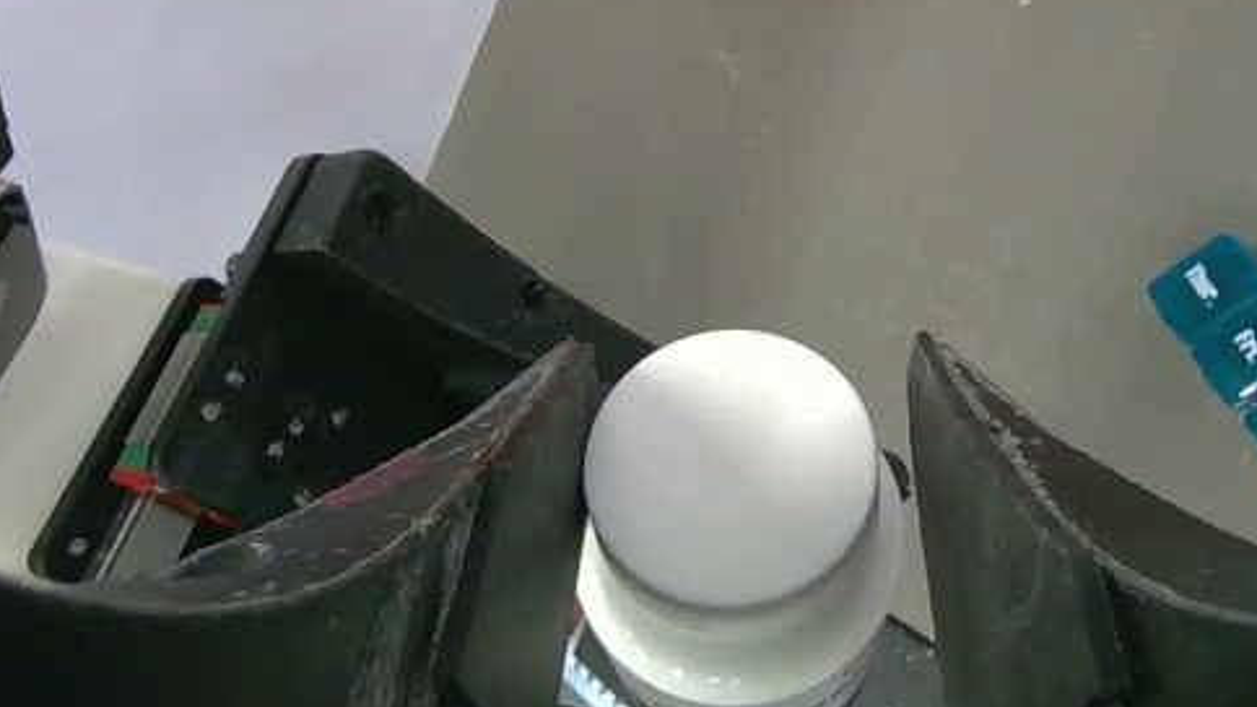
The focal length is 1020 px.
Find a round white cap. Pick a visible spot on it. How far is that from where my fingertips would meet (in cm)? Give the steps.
Where the fingertips would meet: pixel (756, 363), depth ≈ 14.9 cm
Round white cap: pixel (733, 456), depth ≈ 13.2 cm
Ahead = object depth − fingertip depth = 13.2 − 14.9 = -1.7 cm
Right of the fingertips ≈ -0.3 cm
Down from the fingertips ≈ 1.0 cm
Total distance = √(ahead² + right² + down²) = √((-1.7)² + (-0.3)² + 1.0²) = 2.0 cm
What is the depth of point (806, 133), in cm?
54.5
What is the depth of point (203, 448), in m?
0.151
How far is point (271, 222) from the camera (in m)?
0.167
